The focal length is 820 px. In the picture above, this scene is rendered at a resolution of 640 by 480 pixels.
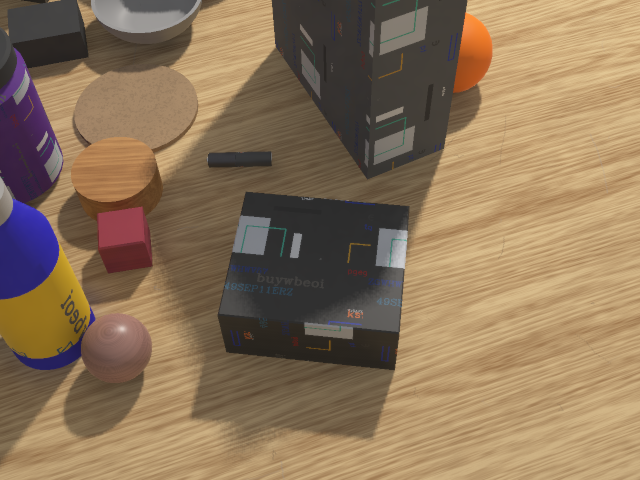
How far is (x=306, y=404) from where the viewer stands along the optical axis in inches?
18.41

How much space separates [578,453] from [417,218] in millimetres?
179

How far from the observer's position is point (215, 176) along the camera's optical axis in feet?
1.86

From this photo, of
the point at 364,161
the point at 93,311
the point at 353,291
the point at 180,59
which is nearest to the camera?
the point at 353,291

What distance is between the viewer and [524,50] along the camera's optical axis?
63.4cm

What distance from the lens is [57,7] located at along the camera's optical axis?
634 mm

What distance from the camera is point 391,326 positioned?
0.44m

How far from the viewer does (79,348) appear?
482mm

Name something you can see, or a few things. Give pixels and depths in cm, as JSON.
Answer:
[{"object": "battery", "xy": [239, 159], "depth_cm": 56.3}, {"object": "block", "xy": [124, 240], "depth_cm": 50.1}]

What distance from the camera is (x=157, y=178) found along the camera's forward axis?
544mm

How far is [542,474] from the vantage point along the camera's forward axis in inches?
17.39

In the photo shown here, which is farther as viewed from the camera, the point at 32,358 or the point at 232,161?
the point at 232,161

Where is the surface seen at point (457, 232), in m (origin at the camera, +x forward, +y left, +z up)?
(0.535, -0.090, 0.005)

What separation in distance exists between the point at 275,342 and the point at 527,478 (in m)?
0.16

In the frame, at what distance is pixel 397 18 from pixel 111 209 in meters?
0.22

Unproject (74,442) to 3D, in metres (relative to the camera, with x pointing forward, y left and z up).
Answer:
(0.457, 0.138, -0.114)

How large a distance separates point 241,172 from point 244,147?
0.076 ft

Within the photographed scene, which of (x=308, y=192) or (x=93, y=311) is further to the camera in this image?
(x=308, y=192)
